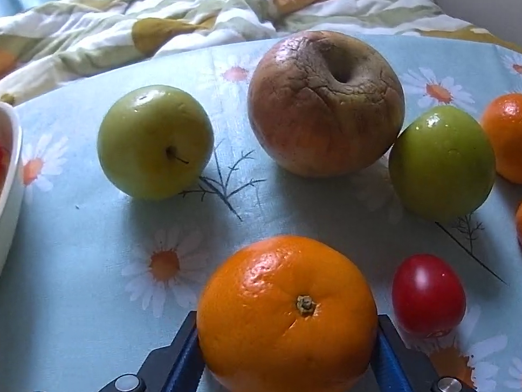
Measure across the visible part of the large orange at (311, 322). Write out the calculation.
Physical size ≈ 5.6 cm
Endpoints: (197, 322), (376, 322)
Apparent size = 376 − 197 = 179 px
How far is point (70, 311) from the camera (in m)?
0.13
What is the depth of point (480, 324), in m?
0.13
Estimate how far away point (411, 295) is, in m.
0.12
